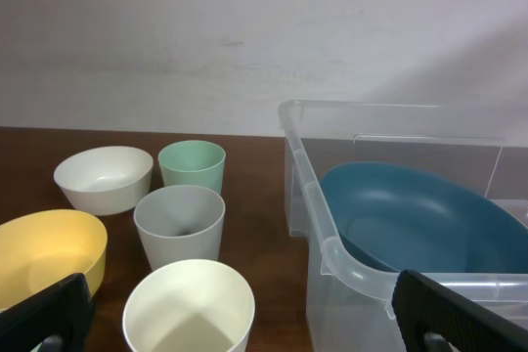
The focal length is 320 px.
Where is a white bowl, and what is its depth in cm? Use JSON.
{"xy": [103, 176], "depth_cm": 45.1}
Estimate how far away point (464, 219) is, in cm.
34.7
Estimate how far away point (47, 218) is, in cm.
32.1
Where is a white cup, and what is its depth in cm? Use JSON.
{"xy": [179, 211], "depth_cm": 31.2}
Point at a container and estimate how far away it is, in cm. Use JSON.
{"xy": [483, 146], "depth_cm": 39.8}
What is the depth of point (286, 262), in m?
0.34
